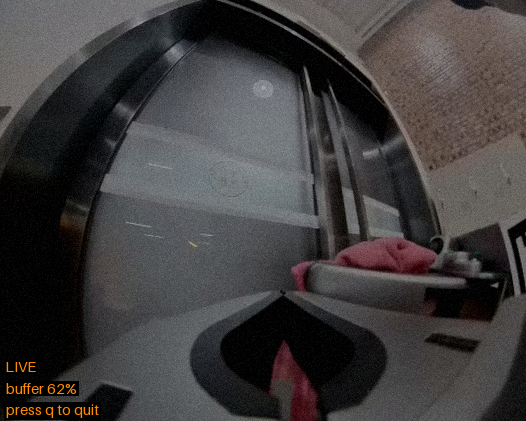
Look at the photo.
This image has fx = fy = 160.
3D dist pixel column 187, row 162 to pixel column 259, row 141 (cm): 29
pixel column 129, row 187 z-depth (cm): 39
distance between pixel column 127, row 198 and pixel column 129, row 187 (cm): 3
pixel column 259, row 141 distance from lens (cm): 62
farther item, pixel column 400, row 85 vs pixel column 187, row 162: pixel column 400, row 85
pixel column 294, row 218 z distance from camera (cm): 56
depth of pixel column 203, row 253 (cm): 42
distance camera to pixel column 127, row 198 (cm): 38
